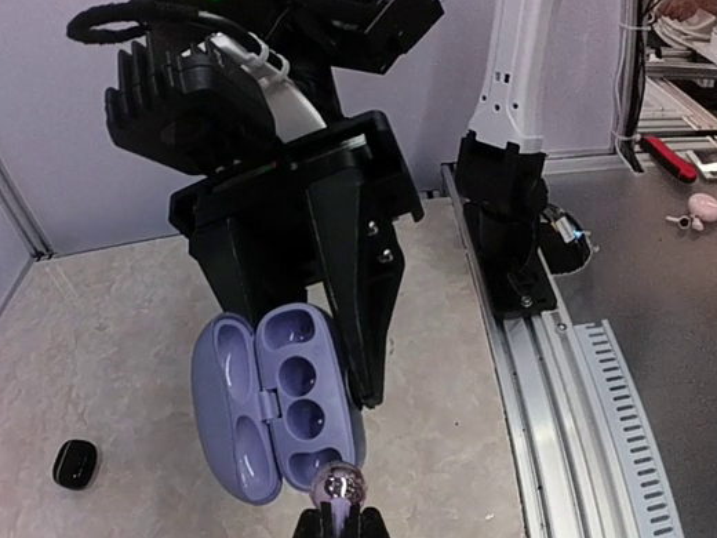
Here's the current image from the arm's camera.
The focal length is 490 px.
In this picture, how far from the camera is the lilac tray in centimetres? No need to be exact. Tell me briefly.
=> 15 cm or so.
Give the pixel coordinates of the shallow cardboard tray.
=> I can't find the shallow cardboard tray in this picture.
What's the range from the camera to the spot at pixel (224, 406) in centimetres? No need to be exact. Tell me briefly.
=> 14 cm.
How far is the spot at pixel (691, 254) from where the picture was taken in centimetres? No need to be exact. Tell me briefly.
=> 50 cm from the camera.
